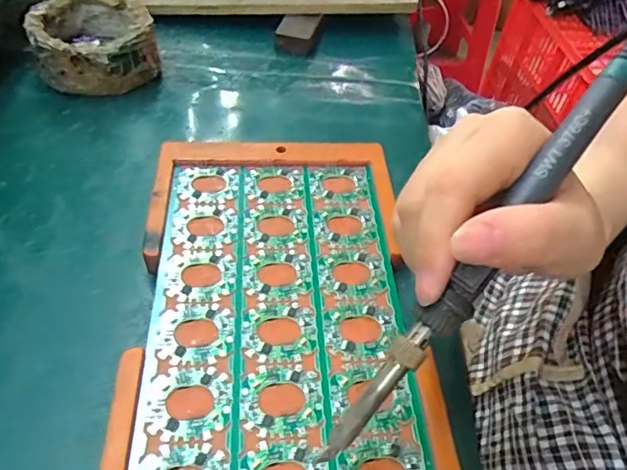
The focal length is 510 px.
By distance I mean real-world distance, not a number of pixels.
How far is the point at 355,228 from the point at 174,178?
4.38 inches

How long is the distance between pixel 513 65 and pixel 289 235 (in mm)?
1306

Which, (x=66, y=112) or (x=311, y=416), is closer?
(x=311, y=416)

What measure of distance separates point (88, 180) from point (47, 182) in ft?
0.077

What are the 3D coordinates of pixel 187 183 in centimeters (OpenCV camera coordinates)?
(-7.5, -3.0, 30.5)

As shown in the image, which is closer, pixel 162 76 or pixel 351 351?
pixel 351 351

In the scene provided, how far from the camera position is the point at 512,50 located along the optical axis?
1.381 m

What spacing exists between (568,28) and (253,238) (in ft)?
4.054

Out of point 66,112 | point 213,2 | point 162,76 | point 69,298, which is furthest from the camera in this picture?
point 213,2

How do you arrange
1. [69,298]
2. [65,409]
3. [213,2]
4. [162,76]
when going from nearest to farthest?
1. [65,409]
2. [69,298]
3. [162,76]
4. [213,2]

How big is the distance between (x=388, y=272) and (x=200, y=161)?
0.135m

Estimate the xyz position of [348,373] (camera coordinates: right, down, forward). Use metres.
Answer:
(0.016, 0.063, 0.233)

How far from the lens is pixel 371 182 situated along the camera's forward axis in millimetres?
319

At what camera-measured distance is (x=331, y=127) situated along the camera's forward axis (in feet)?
1.233

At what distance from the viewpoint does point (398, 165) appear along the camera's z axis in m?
0.348

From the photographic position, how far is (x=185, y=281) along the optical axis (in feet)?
0.850

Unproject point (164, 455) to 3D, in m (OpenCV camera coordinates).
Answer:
(-0.060, 0.088, 0.203)

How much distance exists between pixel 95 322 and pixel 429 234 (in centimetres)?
17.2

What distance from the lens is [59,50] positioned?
0.341 metres

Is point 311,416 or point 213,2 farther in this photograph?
point 213,2

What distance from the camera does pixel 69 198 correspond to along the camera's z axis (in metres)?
0.309

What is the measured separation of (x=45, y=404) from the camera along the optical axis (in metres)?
0.226

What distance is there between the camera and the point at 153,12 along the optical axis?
438mm
